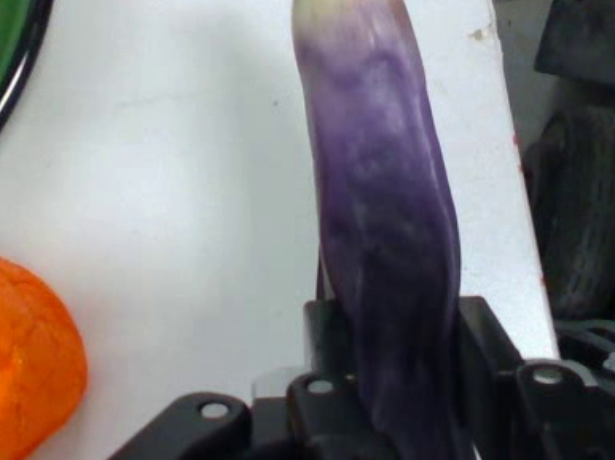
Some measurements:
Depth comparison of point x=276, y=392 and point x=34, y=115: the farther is point x=34, y=115.
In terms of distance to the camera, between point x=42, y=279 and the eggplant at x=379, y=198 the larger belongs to point x=42, y=279.
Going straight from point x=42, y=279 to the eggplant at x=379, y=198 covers twelve centimetres.
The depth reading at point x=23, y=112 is twenty-eight centimetres.
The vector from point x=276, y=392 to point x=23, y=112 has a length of fifteen centimetres.
